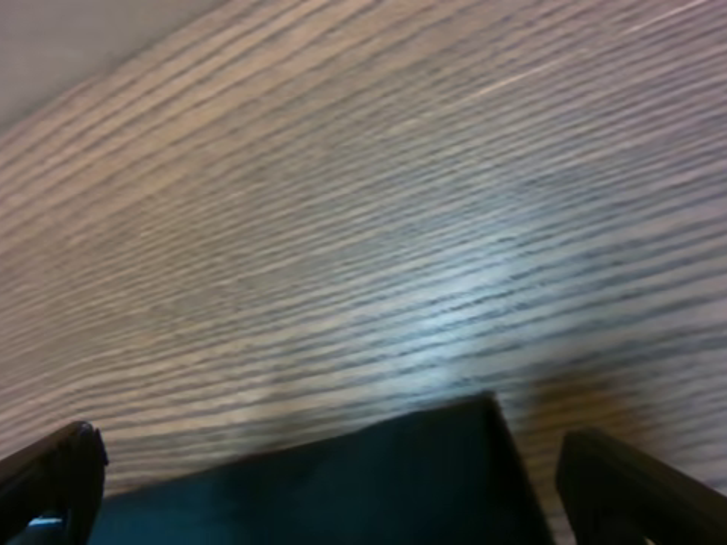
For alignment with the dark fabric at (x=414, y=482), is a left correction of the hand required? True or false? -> False.
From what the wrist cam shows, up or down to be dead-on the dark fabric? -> down
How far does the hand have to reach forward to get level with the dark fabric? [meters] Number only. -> 0.026
